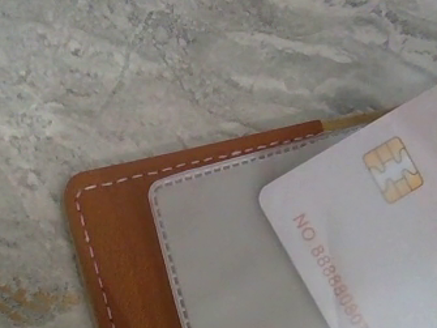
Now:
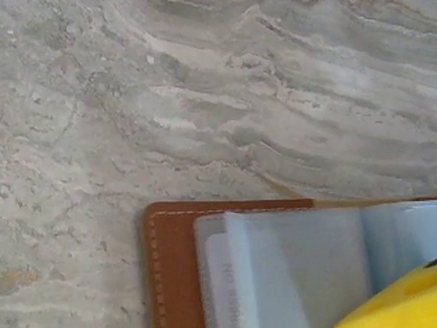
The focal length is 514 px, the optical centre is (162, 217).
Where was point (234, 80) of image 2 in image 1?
[334, 23]
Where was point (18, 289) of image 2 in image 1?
[54, 317]
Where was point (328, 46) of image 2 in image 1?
out of view
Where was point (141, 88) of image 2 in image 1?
[215, 34]
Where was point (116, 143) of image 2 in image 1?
[183, 110]
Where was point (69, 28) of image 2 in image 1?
out of view
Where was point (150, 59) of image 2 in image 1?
out of view
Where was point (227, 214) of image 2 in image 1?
moved
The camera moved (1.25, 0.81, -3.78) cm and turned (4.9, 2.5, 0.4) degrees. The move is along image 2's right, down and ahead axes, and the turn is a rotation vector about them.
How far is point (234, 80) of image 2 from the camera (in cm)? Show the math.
Match in image 1: (334, 23)
Lens distortion: small
Corrected for the turn = (334, 23) rotated by (-4.9, -2.5, -0.4) degrees = (304, 73)
Shift in x = 304 - 234 = 70 px
Pixels from centre = 304 - 162 = 142 px
Depth = (focal length × move right - pixels from centre × move ahead) / shift = (514 × 1.25 - 142 × (-3.78)) / 70 = (642.5 - (-536.76)) / 70 = 1179.26 / 70 = 16.8 cm
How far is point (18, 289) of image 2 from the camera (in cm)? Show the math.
Match in image 1: (54, 317)
Lens distortion: small
Corrected for the turn = (54, 317) rotated by (-4.9, -2.5, -0.4) degrees = (29, 366)
Shift in y = 366 - 289 = 77 px
Pixels from centre = 366 - 217 = 149 px
Depth = (focal length × move down - pixels from centre × move ahead) / shift = (514 × 0.81 - 149 × (-3.78)) / 77 = (416.34 - (-563.22)) / 77 = 979.56 / 77 = 12.7 cm
